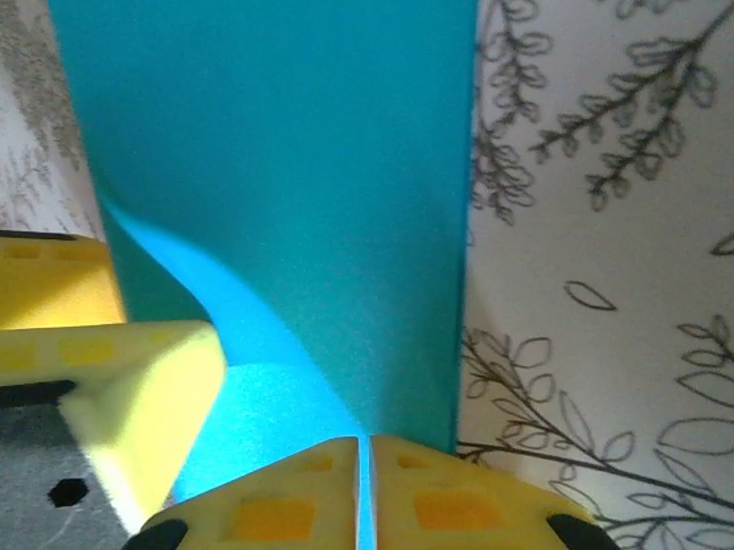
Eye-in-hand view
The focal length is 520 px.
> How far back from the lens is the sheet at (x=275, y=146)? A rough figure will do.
roughly 8 centimetres
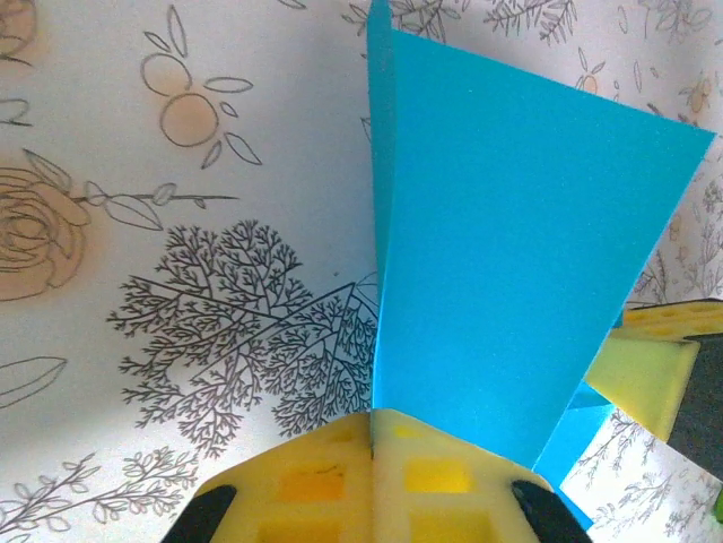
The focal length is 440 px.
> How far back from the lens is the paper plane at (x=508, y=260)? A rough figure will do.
roughly 12 centimetres
